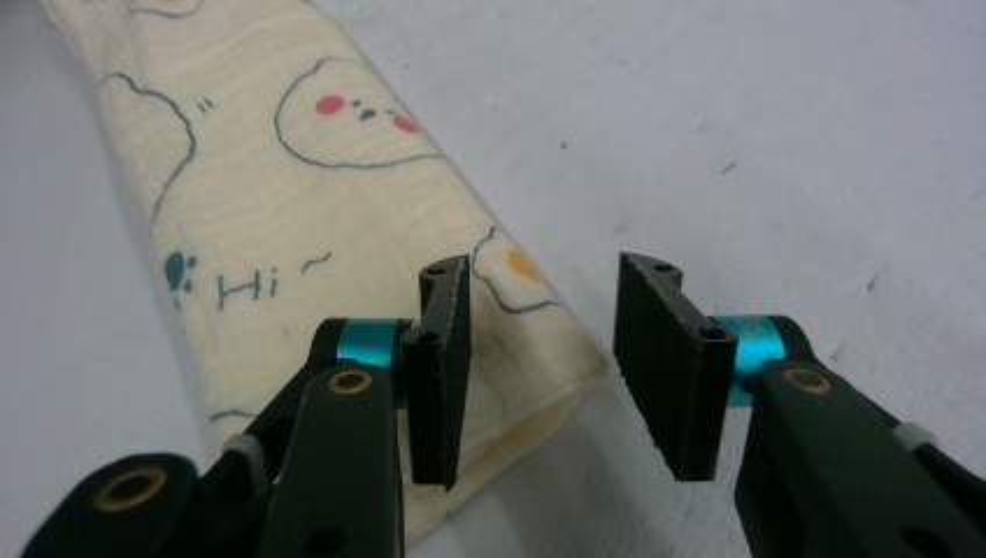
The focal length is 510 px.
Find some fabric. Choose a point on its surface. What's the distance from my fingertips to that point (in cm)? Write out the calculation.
Where the fingertips would meet: at (532, 308), depth ≈ 11.2 cm
Fabric: at (305, 201), depth ≈ 13.9 cm
Forward = object depth - fingertip depth = 13.9 - 11.2 = 2.7 cm
Right of the fingertips ≈ -6.0 cm
Down from the fingertips ≈ -2.8 cm
Straight-line distance = √(forward² + right² + down²) = √(2.7² + (-6.0)² + (-2.8)²) = 7.2 cm
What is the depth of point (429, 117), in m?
0.160
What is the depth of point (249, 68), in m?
0.172
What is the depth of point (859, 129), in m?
0.126
